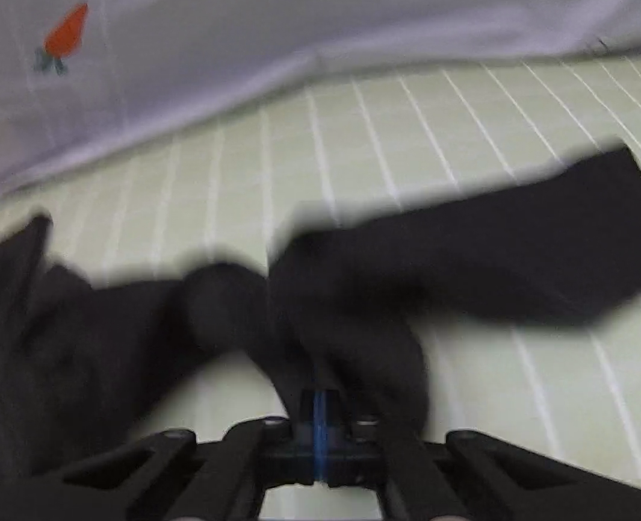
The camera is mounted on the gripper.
Input: I'd like the distance from the camera to the spot at (x=322, y=64). Answer in millimetres. Just the number.
Output: 344
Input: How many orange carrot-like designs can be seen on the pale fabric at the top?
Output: There is one orange carrot-like design.
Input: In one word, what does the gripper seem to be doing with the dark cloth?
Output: Lifting
Input: How far back from the lens is the spot at (x=18, y=56), in millimetres? Just the number.
Output: 284
Input: Depth reading at the spot at (x=282, y=462), in millimetres? Just the number.
Output: 91
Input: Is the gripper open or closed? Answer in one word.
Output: Closed
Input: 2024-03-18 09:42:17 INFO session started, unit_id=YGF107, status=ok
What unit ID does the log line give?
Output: YGF107
